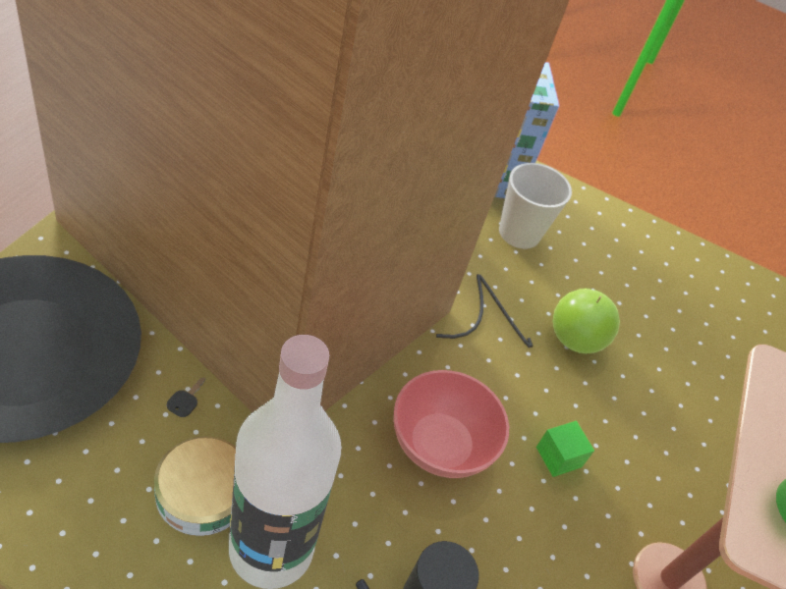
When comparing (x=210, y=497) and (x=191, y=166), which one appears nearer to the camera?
(x=191, y=166)

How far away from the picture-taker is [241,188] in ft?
2.00

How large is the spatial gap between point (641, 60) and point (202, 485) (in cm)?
207.8

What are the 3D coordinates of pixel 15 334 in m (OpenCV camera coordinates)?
(-0.380, 0.040, 0.814)

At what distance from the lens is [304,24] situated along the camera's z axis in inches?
18.52

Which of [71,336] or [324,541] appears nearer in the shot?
[324,541]

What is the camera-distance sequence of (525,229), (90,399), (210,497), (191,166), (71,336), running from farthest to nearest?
(525,229)
(71,336)
(90,399)
(210,497)
(191,166)

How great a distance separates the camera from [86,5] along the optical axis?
2.073 ft

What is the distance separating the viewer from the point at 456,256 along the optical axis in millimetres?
832

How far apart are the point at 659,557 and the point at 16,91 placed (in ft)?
3.52

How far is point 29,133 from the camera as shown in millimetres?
1271

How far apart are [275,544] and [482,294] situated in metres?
0.44

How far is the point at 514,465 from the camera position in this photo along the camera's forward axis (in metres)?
0.83

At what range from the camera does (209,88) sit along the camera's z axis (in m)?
0.57

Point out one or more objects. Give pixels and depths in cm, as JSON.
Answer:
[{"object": "key", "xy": [185, 401], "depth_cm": 80.1}]

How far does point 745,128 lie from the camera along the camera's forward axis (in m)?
2.62

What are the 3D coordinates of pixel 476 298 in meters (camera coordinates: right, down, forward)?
(0.099, 0.005, 0.964)

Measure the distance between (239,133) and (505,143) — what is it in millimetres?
266
